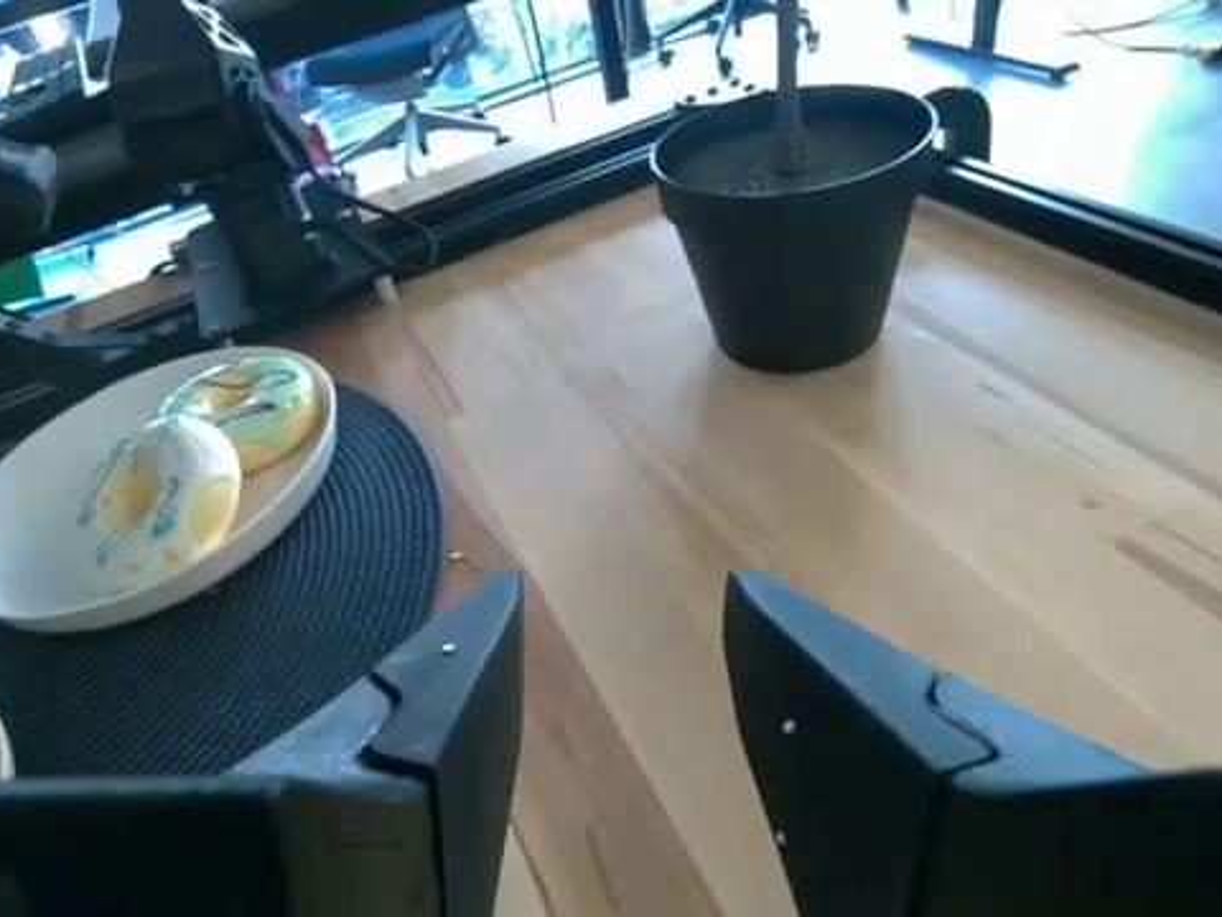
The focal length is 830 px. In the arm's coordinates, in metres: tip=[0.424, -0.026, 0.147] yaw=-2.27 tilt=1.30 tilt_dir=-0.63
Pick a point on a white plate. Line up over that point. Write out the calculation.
White plate: at (16, 582)
Where the gripper would land: below the picture
Gap right in the picture ≈ -0.310 m
Gap up in the picture ≈ 0.202 m
Picture right, in the arm's axes = (cos(yaw), sin(yaw)) = (cos(-2.27), sin(-2.27)) = (-0.644, -0.765)
Picture up, in the arm's axes = (-sin(yaw), cos(yaw)) = (0.765, -0.644)
Move = gap right × picture right + gap up × picture up = -0.310 × (-0.644, -0.765) + 0.202 × (0.765, -0.644) = (0.354, 0.107) m
New position = tip + move = (0.424, -0.026) + (0.354, 0.107) = (0.778, 0.081) m
Distance to move = √(0.354² + 0.107²) = 0.370 m
Lined up before moving (within 0.02 m)? 0.370 ≥ 0.02, so no
